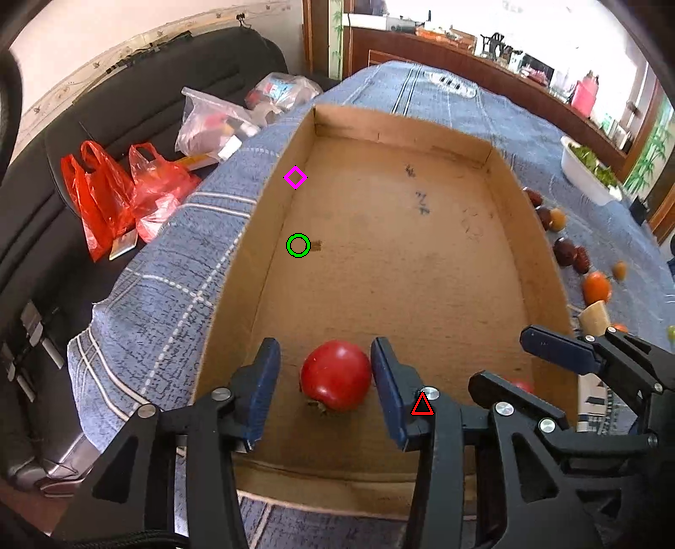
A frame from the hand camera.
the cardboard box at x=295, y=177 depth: 19.7 centimeters
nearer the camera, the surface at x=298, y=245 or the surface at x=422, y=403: the surface at x=422, y=403
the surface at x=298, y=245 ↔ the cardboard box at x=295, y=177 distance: 6.5 centimeters
